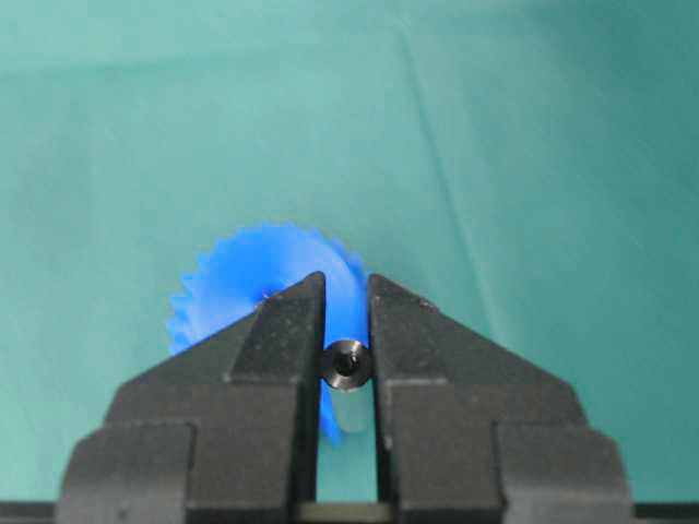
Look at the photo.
point (596, 473) camera distance (millimetres) ... 79
camera depth of point (364, 229) (millimetres) ... 314
point (659, 250) distance from lens (millimetres) ... 311
Distance (point (596, 473), point (364, 229)) (millimetres) ... 239
range to point (60, 199) (millimetres) ... 318
range point (659, 250) to point (48, 399) (millimetres) ... 262
point (48, 399) depth from viewpoint (millimetres) ... 275
